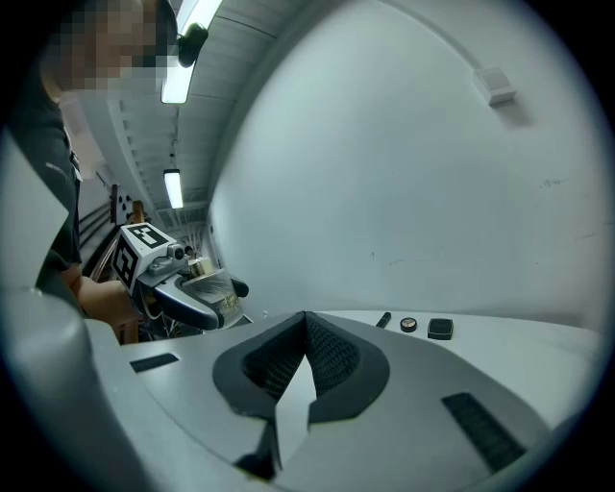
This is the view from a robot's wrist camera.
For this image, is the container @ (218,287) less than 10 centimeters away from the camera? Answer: Nope.
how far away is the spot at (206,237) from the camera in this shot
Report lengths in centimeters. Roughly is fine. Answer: About 349 centimeters.
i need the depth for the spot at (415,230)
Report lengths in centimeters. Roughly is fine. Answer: About 36 centimeters.
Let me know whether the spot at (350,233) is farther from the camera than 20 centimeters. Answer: Yep.
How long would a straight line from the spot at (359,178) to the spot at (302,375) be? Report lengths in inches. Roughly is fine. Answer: About 24 inches.
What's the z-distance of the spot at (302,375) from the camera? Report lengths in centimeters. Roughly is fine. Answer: About 29 centimeters.
